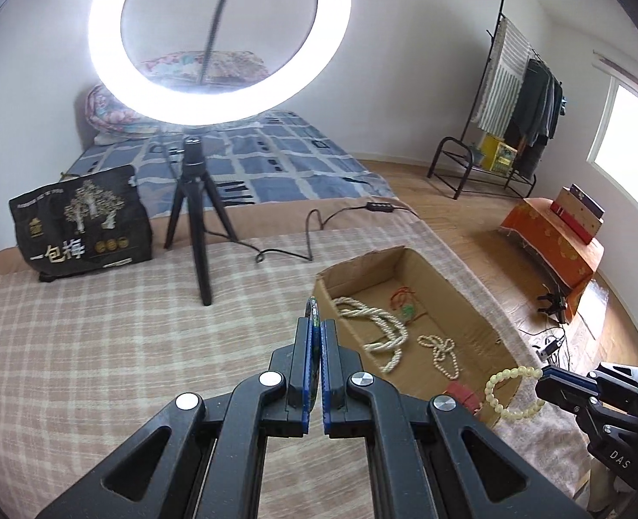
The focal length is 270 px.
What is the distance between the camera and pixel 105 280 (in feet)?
0.962

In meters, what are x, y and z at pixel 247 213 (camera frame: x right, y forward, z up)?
(-0.132, 0.474, 0.085)

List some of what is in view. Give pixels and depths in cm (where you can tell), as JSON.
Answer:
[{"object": "black tripod", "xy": [197, 228], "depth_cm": 29.3}, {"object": "black printed bag", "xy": [83, 224]}, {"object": "pink-and-cream checked blanket", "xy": [98, 353], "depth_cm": 21.8}, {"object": "open brown cardboard box", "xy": [477, 314], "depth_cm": 30.7}, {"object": "cream-yellow beaded bracelet", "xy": [514, 394]}]

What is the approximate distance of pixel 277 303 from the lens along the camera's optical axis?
1.119 ft

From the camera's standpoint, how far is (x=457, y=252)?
1.157 m

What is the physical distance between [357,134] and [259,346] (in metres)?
1.709

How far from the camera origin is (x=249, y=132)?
0.904m

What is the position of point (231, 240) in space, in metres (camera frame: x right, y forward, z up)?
(-0.140, 0.412, 0.030)

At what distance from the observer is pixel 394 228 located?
53.1cm

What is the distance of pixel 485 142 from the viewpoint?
5.483 feet

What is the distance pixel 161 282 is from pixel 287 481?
0.962ft

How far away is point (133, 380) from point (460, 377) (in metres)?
0.394

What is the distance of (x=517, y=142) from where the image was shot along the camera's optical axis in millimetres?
1714

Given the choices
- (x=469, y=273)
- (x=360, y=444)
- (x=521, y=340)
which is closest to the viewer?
(x=360, y=444)

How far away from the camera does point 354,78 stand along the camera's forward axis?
1.365 metres

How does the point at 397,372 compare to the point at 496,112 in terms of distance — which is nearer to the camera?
the point at 397,372

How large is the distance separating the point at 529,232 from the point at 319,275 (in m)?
1.605

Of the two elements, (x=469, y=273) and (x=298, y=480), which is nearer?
(x=298, y=480)
